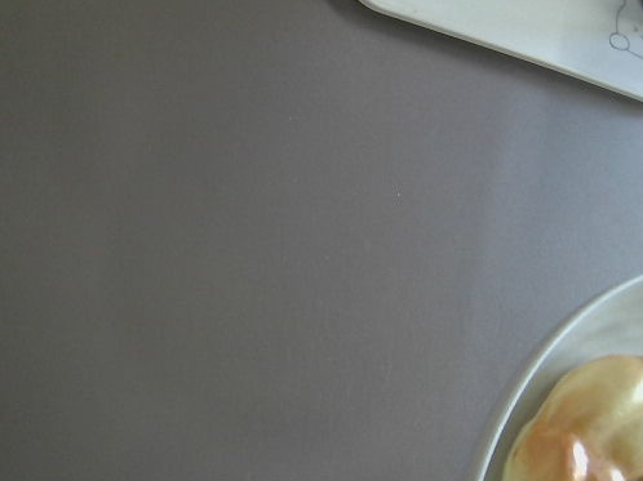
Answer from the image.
<question>distance camera the spot at pixel <229, 159></question>
<answer>The z-distance from the camera to the spot at pixel <229, 159> is 32.9 cm.</answer>
<question>What's farther from the viewpoint: the spot at pixel <376, 133> or the spot at pixel <89, 468>?</question>
<answer>Between the spot at pixel <376, 133> and the spot at pixel <89, 468>, the more distant from the lens is the spot at pixel <376, 133>.</answer>
<question>How far off is the spot at pixel <134, 79> from whoever took this picture?</question>
<answer>The distance between the lens and the spot at pixel <134, 79> is 31.4 cm.</answer>
<question>Estimate the camera's range to the spot at pixel <225, 7>.</question>
<answer>The spot at pixel <225, 7> is at a depth of 33.3 cm.</answer>
<question>From where this photo was taken, how far away is the spot at pixel <29, 217>?</question>
<answer>The estimated depth of the spot at pixel <29, 217> from the camera is 29.2 cm.</answer>
<question>What's the distance to the spot at pixel <61, 50> from the camera position?</question>
<answer>Looking through the camera, the spot at pixel <61, 50> is about 30.2 cm away.</answer>
